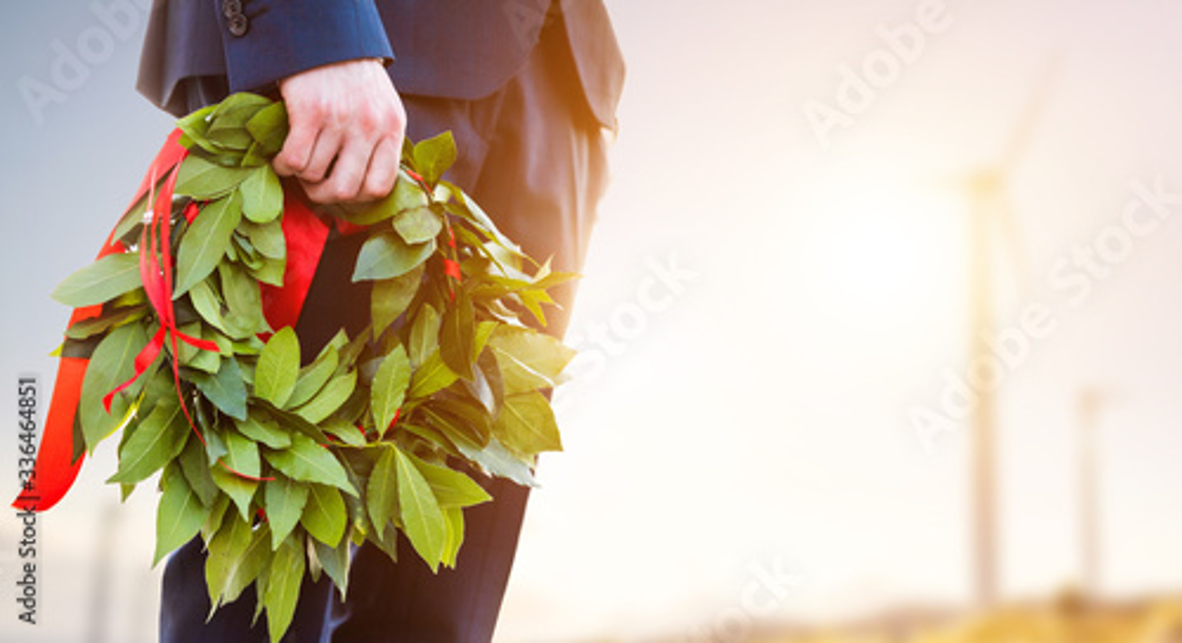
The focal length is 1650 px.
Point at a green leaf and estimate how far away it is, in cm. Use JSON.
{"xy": [107, 381], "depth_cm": 98.5}
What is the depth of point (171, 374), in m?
1.003
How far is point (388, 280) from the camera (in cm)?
105.3
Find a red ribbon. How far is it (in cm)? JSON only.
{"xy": [159, 296], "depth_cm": 99.2}
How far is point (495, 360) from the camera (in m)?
1.072
